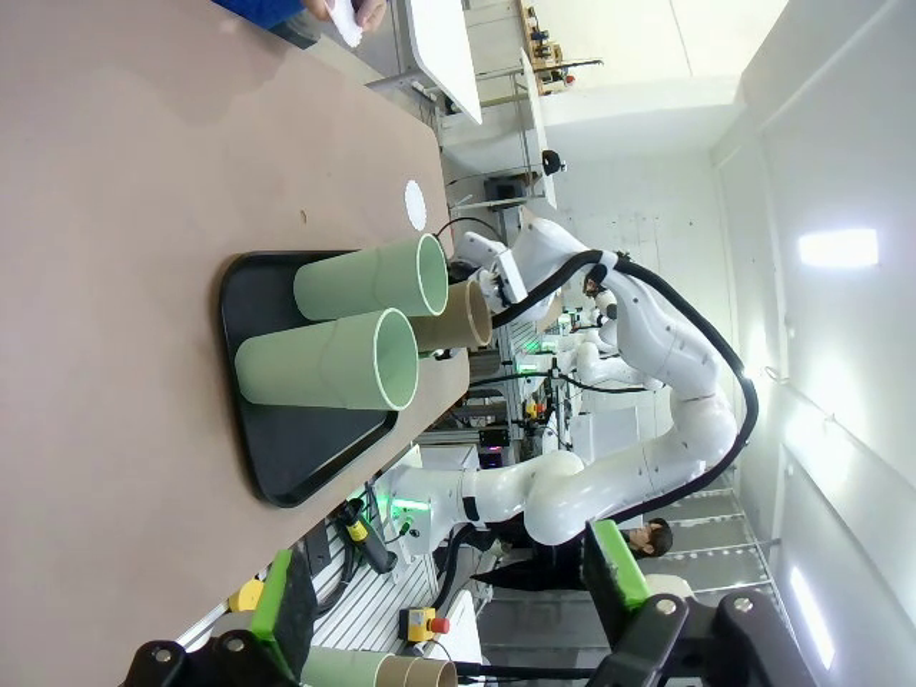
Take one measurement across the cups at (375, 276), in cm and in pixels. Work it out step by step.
Physical size ≈ 17.3 cm
Endpoints: (293, 280), (447, 274)
Apparent size = sqrt((447 - 293)^2 + (280 - 274)^2) = 154 px
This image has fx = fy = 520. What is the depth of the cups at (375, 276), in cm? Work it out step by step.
Distance from the camera = focal length * physical size / apparent size = 520 * 17.3 / 154 = 58.4 cm
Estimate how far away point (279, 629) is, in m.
0.096
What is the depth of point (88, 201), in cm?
30.8
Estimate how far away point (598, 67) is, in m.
3.978
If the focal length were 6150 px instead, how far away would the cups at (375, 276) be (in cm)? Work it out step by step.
Distance from the camera = focal length * physical size / apparent size = 6150 * 17.3 / 154 = 690.9 cm
